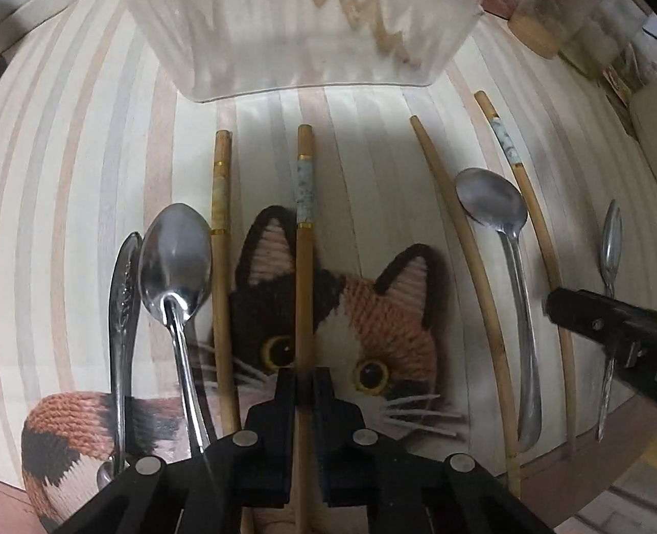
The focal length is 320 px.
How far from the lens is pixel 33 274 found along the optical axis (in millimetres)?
119

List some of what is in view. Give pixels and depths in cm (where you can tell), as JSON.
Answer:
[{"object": "striped pale wood worktop", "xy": [43, 233], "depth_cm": 12.4}, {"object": "ribbed clear plastic tray", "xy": [299, 49]}, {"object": "duller round steel spoon", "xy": [497, 209], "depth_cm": 13.9}, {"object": "plain curved bamboo chopstick", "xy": [477, 264], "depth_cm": 14.2}, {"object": "knitted calico cat mat", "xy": [345, 325], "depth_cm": 13.1}]

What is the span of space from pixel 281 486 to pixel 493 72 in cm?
25.7

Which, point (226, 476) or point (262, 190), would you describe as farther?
point (262, 190)

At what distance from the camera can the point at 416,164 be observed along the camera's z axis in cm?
14.8

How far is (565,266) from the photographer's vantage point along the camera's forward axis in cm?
14.9

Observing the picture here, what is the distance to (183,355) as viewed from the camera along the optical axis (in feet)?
0.38

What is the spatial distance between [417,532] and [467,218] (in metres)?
0.14

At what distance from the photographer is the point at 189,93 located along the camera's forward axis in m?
0.14

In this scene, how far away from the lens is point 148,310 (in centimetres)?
11.8

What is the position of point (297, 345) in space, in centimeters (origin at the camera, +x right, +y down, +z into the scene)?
(-1.3, 3.2, 12.6)

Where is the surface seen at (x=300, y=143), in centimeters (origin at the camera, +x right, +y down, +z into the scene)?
(-1.3, -6.0, 14.4)

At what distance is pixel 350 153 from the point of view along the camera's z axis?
0.15 meters

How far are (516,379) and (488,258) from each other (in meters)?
0.07

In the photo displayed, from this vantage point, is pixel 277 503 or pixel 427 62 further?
pixel 427 62

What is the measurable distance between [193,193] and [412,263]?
0.11 meters

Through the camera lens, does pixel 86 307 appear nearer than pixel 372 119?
Yes

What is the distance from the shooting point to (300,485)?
4.54 inches
